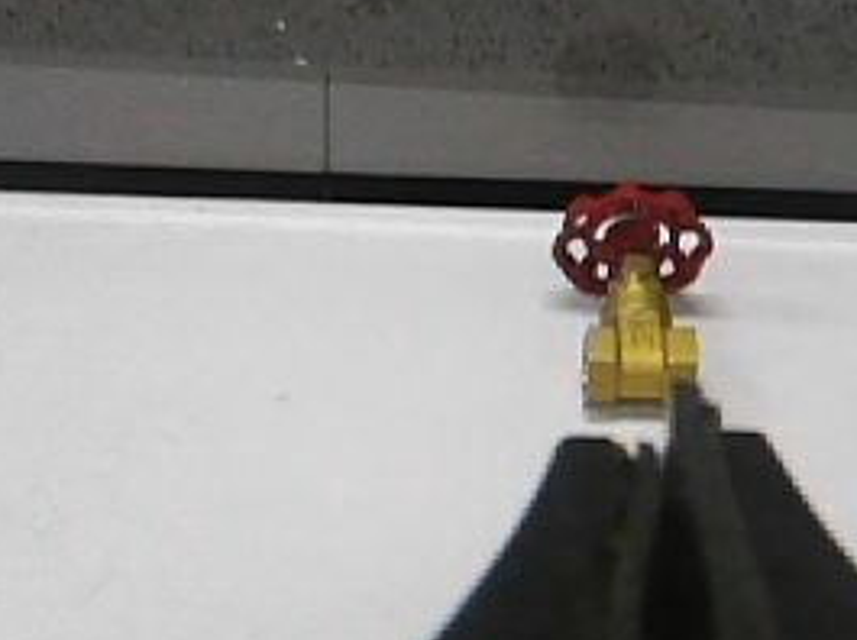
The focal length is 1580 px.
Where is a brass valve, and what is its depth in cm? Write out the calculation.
Location: (635, 244)
Opposite edges: (628, 185), (642, 401)
Size in the image = √((642 - 628)² + (401 - 185)²) = 216 px
Physical size ≈ 7.1 cm
Distance = focal length · physical size / size in the image = 1580 · 7.1 / 216 = 51.9 cm
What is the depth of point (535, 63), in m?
0.557
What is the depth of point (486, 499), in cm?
44.4
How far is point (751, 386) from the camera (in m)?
0.502
